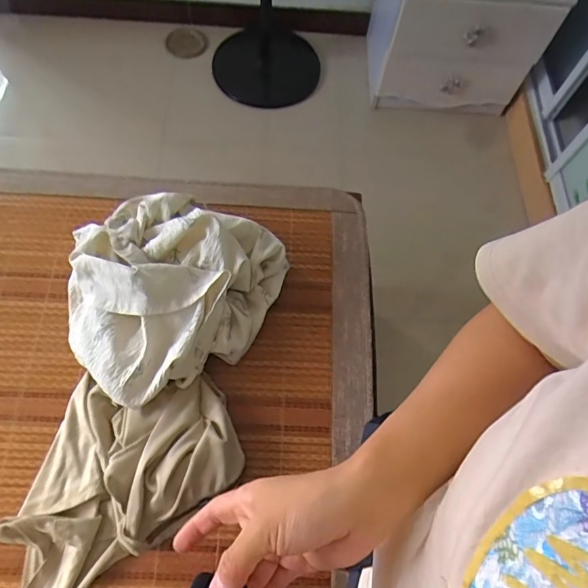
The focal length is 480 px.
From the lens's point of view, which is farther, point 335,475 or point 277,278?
point 277,278

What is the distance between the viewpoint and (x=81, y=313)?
0.73 metres

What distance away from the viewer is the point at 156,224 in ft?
2.64

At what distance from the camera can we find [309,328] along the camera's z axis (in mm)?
788

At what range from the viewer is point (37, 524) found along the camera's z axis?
64.2 cm

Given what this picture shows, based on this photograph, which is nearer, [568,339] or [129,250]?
[568,339]

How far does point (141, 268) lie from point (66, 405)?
0.806ft

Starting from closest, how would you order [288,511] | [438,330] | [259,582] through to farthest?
[288,511] → [259,582] → [438,330]

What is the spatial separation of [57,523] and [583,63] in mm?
1590

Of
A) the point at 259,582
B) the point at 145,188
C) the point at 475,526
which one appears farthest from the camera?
the point at 145,188

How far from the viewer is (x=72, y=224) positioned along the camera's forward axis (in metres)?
0.84

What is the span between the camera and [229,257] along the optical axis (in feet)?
2.42

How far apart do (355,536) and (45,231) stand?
30.39 inches

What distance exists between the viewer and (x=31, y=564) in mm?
647

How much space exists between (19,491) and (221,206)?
54.9 cm

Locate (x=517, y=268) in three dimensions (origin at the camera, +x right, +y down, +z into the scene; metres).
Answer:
(0.137, -0.016, 0.293)

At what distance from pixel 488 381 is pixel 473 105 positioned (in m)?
1.41

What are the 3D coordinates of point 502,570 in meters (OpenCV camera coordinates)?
(0.088, 0.116, 0.201)

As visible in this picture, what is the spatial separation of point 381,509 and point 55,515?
56.3 centimetres

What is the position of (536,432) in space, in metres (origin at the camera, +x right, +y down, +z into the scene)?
(0.104, 0.059, 0.204)

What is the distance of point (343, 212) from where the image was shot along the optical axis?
2.899ft

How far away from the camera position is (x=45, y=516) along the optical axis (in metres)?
0.65

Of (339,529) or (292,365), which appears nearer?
(339,529)
